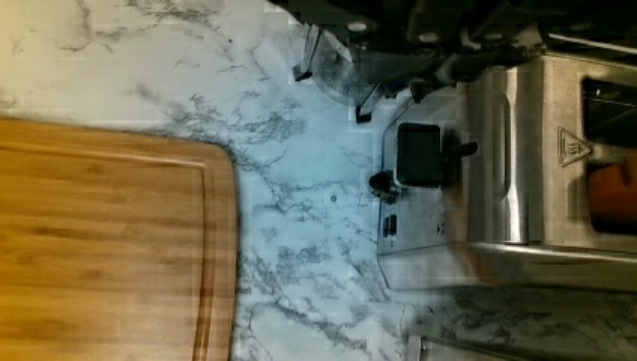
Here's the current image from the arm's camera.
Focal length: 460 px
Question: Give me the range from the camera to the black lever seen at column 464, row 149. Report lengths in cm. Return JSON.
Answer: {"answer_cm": 26.9}

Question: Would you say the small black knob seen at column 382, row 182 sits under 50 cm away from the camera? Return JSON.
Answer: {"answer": true}

